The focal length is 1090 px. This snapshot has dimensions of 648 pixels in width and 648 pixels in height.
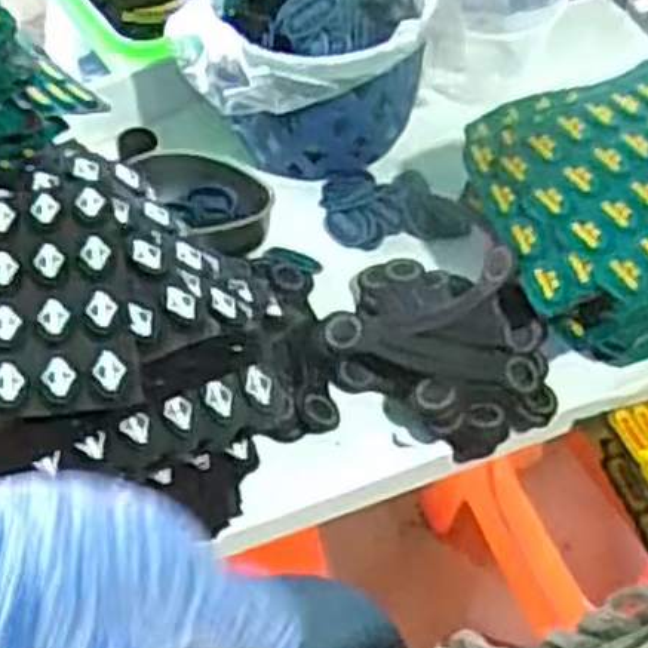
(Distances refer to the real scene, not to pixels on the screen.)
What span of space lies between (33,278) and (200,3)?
1.029ft

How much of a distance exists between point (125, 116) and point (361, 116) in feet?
0.667

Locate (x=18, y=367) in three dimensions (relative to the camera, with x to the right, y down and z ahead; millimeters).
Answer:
(-138, 19, 486)

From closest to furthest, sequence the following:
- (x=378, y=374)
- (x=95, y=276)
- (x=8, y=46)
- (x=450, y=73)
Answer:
(x=95, y=276), (x=8, y=46), (x=378, y=374), (x=450, y=73)

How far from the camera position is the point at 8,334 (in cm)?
50.8

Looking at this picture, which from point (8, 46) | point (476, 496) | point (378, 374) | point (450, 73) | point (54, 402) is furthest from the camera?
point (476, 496)

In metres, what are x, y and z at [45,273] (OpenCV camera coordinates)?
(-0.137, -0.025, 0.530)

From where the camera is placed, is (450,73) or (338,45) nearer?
(338,45)

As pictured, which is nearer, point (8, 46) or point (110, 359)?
point (110, 359)

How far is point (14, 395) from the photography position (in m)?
0.483

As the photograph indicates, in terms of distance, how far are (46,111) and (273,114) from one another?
18.4 cm

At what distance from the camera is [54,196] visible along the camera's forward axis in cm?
56.1

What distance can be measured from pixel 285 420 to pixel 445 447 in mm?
101

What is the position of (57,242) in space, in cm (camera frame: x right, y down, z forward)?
(-13.2, -4.0, 53.5)

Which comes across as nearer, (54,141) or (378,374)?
(54,141)

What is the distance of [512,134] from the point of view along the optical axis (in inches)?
28.43

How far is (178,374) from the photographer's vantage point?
54.1cm

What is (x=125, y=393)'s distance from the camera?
0.495m

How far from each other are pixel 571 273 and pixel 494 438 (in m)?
0.110

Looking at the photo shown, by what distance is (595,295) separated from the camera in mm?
666

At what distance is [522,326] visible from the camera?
0.696m

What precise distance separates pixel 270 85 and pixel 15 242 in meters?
0.247

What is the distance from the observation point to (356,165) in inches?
32.23
